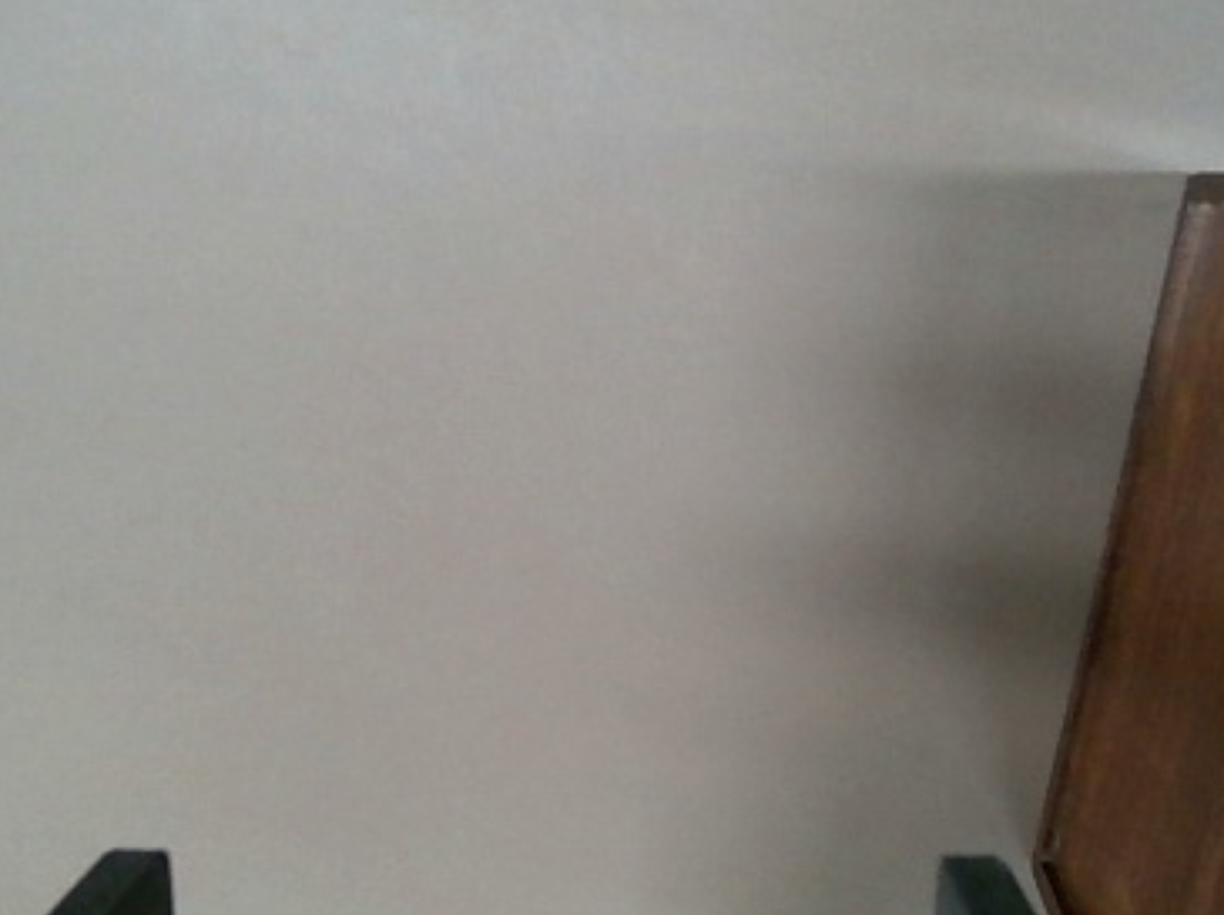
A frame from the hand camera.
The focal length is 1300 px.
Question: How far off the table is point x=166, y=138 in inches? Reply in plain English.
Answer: Its height is 0.0 inches.

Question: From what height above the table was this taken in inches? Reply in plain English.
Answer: The camera is at 24.2 inches.

